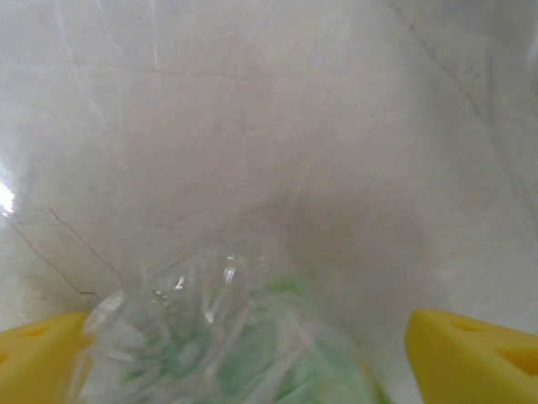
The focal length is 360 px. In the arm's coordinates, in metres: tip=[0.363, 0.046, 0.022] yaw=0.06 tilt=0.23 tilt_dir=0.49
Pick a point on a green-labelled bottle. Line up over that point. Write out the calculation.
Green-labelled bottle: pixel (229, 339)
Spot straight below the gripper: (242, 308)
Gap right in the image ≈ -0.004 m
Gap up in the image ≈ -0.012 m
Image right, in the arm's axes = (cos(yaw), sin(yaw)) = (cos(0.06), sin(0.06)) = (0.998, 0.060)
Image up, in the arm's axes = (-sin(yaw), cos(yaw)) = (-0.060, 0.998)
Move = gap right · image right + gap up · image up = -0.004 · (0.998, 0.060) + (-0.012) · (-0.060, 0.998) = (-0.003, -0.012) m
Goal = tip + move = (0.363, 0.046) + (-0.003, -0.012) = (0.360, 0.034) m
Length of the move = √((-0.003)² + (-0.012)²) = 0.012 m
Lined up to begin with (within 0.02 m)? 0.012 < 0.02, so yes
